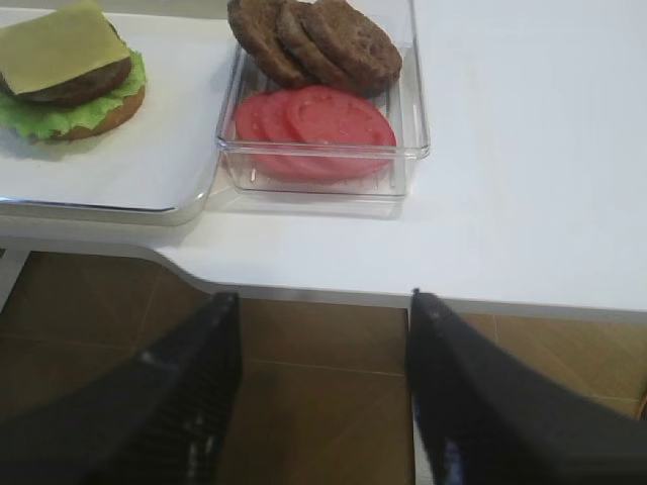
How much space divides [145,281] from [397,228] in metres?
1.01

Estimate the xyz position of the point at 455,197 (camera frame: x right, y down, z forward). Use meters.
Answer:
(0.089, -0.020, 0.339)

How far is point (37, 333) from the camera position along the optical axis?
3.696ft

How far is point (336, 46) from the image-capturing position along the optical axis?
33.8 cm

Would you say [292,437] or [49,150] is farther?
[292,437]

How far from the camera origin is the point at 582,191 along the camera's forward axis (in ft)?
1.14

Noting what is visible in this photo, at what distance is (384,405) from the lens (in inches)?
41.15

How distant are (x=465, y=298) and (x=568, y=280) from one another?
0.07 meters

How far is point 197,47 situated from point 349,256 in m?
0.25

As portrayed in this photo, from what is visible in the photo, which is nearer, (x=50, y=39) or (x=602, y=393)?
(x=50, y=39)

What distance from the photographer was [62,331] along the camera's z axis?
3.704 feet

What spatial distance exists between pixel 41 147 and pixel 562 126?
0.39 meters

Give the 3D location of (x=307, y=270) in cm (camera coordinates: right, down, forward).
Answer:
(-1.1, 2.6, 30.1)

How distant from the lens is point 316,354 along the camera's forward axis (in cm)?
110.1

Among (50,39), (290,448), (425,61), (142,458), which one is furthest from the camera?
(290,448)

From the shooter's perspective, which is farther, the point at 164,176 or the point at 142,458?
the point at 164,176

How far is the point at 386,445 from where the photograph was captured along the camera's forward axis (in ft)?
3.30

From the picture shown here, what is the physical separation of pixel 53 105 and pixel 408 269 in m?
0.27

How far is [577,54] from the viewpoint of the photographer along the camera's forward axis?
1.447ft

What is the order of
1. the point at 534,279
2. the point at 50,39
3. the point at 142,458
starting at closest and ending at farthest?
the point at 142,458
the point at 534,279
the point at 50,39

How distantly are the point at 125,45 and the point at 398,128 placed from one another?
211 millimetres

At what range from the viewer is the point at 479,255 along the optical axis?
1.023 feet

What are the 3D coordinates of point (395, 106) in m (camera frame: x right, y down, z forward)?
(0.053, -0.091, 0.374)
